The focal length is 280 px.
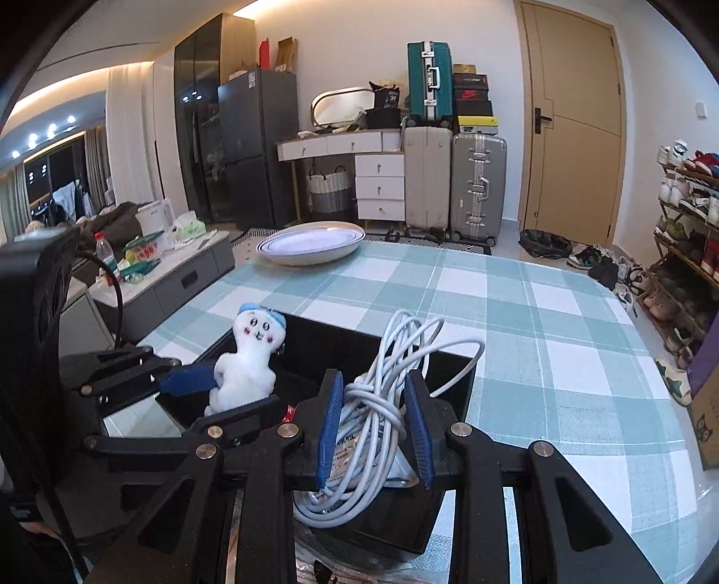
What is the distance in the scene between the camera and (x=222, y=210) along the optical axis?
233.1cm

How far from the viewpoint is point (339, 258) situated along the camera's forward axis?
0.46 metres

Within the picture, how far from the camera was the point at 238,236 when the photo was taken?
213.4 cm

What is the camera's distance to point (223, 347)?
184 millimetres

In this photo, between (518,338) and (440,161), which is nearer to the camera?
(518,338)

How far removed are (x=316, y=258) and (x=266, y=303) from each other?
11.4 centimetres

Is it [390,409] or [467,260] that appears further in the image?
[467,260]

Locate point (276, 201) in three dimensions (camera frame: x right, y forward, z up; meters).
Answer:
(-0.793, 2.039, 0.904)

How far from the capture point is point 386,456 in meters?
0.11

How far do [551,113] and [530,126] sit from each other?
230 millimetres

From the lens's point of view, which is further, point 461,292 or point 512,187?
point 512,187

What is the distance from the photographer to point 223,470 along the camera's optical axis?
63 mm

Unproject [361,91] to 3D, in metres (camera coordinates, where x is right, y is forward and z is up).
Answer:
(-0.091, 1.684, 1.747)

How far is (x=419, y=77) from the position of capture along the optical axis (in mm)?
1246

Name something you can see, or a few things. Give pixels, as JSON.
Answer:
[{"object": "cable coil", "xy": [382, 404]}]

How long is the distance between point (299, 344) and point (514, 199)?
224.8 centimetres

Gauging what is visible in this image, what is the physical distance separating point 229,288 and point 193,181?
287.0 centimetres

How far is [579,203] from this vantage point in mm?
1656
